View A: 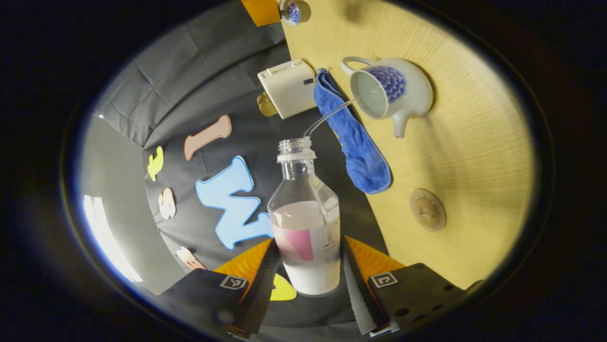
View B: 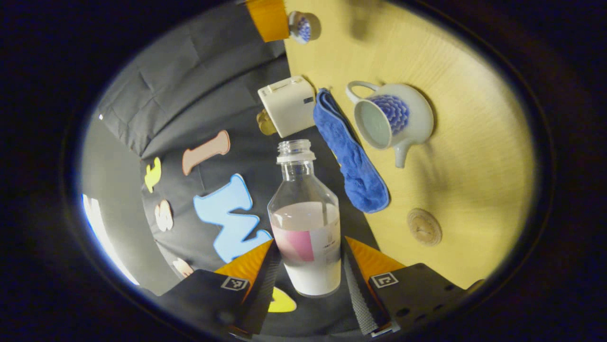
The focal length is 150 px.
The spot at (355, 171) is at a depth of 44cm.
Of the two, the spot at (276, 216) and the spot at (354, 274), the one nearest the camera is the spot at (354, 274).
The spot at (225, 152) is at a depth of 68cm.
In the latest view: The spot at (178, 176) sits 67cm from the camera.
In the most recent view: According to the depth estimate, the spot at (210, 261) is 53cm from the camera.
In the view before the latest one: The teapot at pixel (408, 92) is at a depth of 11cm.
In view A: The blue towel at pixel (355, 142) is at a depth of 41cm.
